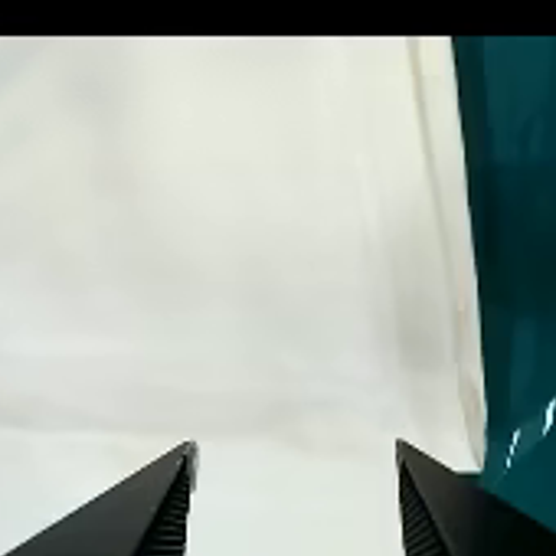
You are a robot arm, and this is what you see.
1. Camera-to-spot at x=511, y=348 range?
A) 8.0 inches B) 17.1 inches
A
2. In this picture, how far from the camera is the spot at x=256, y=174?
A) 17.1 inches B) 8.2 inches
B
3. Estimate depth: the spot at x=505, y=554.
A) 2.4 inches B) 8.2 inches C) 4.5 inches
C
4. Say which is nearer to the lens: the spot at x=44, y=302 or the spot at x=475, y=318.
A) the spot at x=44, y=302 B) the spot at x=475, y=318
B
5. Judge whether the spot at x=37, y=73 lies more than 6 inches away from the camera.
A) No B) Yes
B
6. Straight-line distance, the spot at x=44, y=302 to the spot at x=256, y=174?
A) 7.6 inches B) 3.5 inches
B
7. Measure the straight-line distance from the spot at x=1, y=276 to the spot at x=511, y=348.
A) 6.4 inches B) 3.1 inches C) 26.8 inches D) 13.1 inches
A
